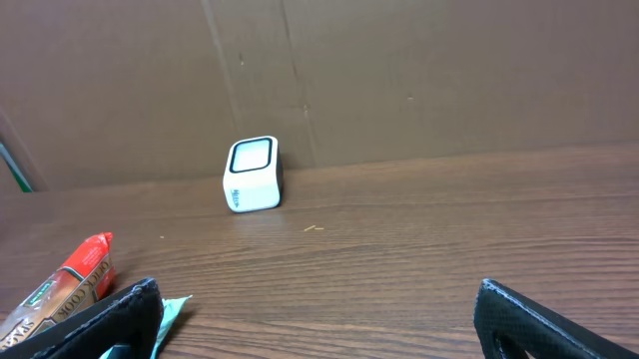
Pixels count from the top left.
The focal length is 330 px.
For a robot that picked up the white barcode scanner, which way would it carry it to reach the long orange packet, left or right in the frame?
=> left
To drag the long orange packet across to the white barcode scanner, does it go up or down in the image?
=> up
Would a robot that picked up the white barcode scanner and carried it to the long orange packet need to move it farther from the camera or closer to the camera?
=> closer
